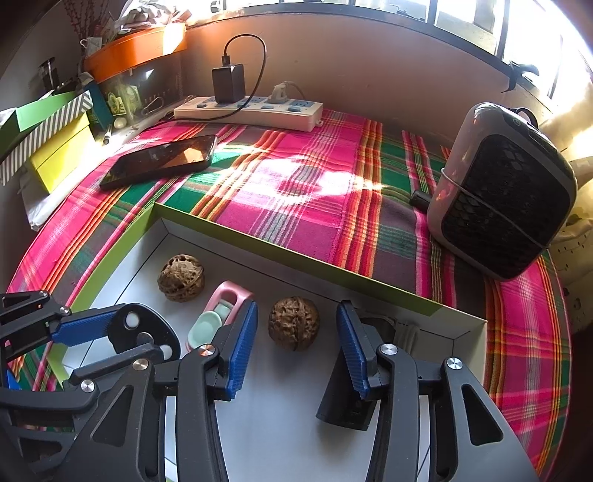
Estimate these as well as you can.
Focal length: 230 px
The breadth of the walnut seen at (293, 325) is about 0.026 m.
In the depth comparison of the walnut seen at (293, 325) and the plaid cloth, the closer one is the walnut.
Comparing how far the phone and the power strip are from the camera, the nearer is the phone.
